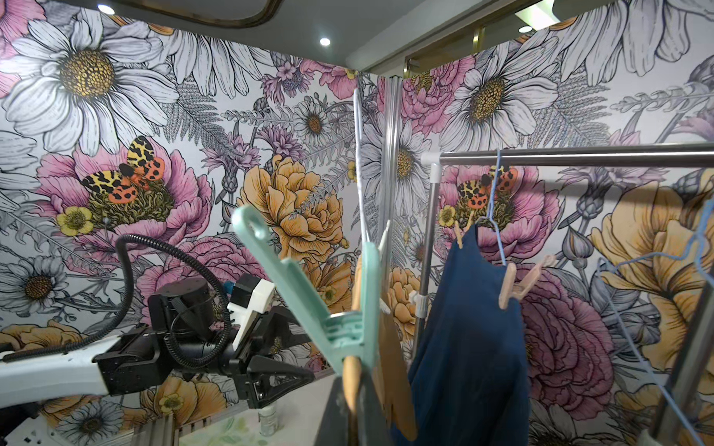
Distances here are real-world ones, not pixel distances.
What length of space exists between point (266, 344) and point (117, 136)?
0.534m

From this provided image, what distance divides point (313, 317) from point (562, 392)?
0.692 meters

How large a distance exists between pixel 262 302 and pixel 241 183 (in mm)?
453

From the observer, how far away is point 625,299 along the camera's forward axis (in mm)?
453

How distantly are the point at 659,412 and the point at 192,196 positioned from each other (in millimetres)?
849

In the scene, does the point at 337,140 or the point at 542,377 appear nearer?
the point at 542,377

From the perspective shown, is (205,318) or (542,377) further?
(542,377)

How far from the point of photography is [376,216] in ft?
3.100

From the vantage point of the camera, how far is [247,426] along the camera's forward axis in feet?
2.226

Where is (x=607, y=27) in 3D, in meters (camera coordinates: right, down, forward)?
(0.421, -0.306, 0.469)

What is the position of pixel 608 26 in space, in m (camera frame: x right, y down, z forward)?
(0.421, -0.307, 0.467)

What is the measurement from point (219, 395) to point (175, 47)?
0.862m

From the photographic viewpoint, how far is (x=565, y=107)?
517mm

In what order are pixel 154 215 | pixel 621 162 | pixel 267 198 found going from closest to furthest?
1. pixel 621 162
2. pixel 154 215
3. pixel 267 198

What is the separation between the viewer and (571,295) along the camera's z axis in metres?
0.516

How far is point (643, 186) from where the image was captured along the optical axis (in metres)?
0.438

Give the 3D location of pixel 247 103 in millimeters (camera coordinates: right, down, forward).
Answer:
(-279, -279, 668)

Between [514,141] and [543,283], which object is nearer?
[543,283]

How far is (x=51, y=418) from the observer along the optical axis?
0.564 metres

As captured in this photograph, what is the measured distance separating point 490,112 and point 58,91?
89.3cm

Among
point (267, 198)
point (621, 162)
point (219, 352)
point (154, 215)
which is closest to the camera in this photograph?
point (621, 162)

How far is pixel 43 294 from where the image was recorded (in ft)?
1.725

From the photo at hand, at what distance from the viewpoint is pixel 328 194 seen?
82.9cm
